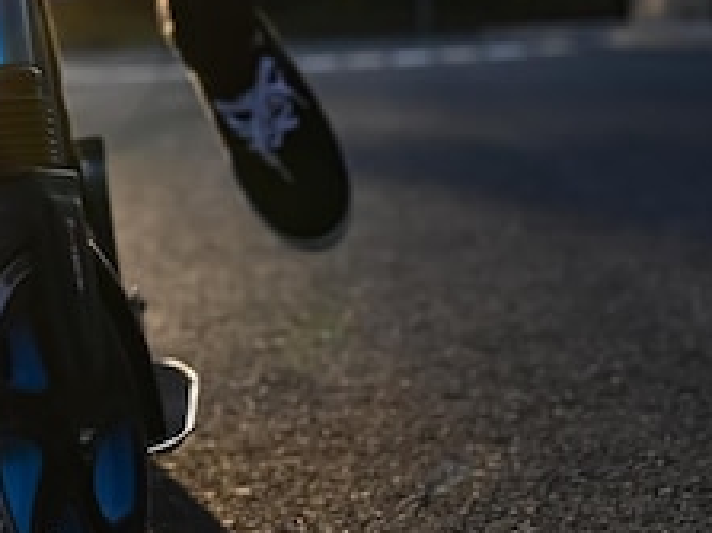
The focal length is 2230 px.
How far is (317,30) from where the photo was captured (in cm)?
5218

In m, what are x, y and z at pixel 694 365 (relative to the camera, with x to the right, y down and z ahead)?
(0.44, 0.13, 2.98)

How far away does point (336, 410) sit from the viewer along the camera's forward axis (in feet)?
8.89

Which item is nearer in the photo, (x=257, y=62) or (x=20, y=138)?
(x=20, y=138)

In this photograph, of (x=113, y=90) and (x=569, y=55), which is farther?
(x=569, y=55)

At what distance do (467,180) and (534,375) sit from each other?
3.30m

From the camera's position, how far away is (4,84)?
1661mm

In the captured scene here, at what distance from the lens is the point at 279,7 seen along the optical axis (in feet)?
196

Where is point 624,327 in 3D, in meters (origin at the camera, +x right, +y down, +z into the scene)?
(0.39, 0.09, 3.33)

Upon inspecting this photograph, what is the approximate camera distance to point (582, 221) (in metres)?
4.94

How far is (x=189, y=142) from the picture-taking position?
8619 mm

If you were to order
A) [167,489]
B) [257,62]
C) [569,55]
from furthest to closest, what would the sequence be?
[569,55], [257,62], [167,489]

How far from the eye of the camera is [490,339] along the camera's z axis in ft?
10.6

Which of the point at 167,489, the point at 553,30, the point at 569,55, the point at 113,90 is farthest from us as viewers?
the point at 553,30

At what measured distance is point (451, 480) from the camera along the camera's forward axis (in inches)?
89.6

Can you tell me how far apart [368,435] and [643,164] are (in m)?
4.26

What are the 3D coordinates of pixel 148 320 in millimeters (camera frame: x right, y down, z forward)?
(-331, 87, 3544)

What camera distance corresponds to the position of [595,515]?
2.11 metres

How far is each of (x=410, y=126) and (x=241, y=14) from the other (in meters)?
6.71

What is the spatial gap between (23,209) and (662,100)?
9634 millimetres

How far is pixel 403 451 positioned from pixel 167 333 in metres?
1.05

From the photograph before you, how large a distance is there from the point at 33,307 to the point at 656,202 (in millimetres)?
3912
